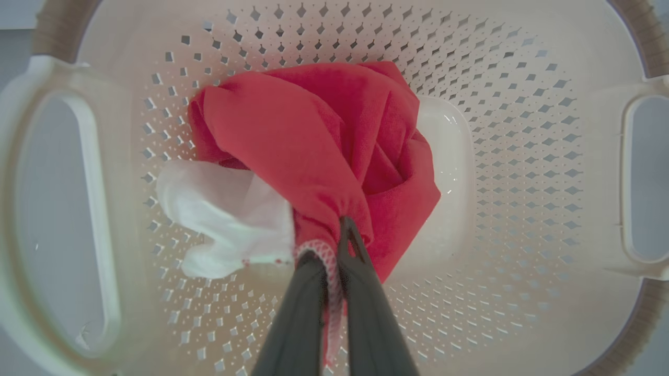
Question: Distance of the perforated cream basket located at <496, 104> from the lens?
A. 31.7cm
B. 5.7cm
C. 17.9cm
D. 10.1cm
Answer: C

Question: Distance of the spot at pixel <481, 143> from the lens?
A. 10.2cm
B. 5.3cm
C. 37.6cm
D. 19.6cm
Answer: D

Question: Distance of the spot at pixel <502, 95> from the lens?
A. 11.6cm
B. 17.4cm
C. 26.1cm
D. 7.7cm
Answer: B

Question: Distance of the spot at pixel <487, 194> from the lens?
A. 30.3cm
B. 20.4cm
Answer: B

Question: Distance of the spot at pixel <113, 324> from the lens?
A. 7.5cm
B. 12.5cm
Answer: B

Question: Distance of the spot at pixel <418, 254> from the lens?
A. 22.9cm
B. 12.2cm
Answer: A

